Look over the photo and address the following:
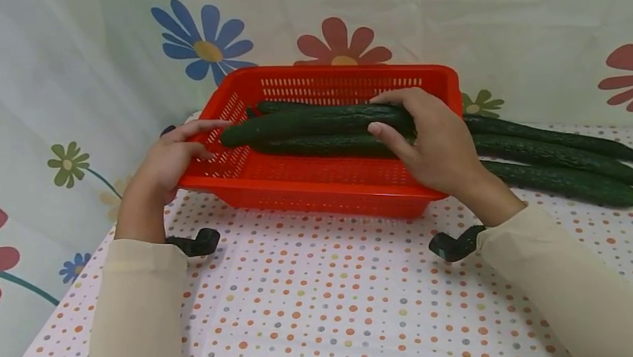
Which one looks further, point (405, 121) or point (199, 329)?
point (199, 329)

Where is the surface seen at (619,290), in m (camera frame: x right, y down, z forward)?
(0.245, 0.099, 0.279)

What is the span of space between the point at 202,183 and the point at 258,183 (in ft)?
0.260

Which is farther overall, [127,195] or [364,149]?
[364,149]

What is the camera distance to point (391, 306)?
42.4cm

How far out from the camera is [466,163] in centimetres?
36.7

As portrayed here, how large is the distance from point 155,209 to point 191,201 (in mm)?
146

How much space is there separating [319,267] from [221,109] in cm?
30.2

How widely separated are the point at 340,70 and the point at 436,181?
0.312 m

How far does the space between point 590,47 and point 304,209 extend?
43.4 centimetres

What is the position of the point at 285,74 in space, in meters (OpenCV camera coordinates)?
(-0.046, -0.177, 0.633)

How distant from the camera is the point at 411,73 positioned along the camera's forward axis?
1.874 feet

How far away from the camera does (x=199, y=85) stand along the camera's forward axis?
73.2cm

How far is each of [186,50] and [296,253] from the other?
399 mm

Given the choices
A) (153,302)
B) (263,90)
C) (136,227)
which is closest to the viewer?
(153,302)

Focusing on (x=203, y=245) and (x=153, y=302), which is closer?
(x=153, y=302)

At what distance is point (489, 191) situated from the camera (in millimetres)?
348

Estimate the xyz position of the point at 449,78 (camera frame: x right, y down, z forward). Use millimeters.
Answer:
(186, -153, 541)

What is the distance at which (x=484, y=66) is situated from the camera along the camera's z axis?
54.9cm

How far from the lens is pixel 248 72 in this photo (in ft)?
2.089

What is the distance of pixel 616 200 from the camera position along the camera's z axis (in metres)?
0.445

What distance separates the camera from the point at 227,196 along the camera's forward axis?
0.572 metres

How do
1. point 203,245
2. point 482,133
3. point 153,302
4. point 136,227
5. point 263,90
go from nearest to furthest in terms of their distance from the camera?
1. point 153,302
2. point 136,227
3. point 203,245
4. point 482,133
5. point 263,90
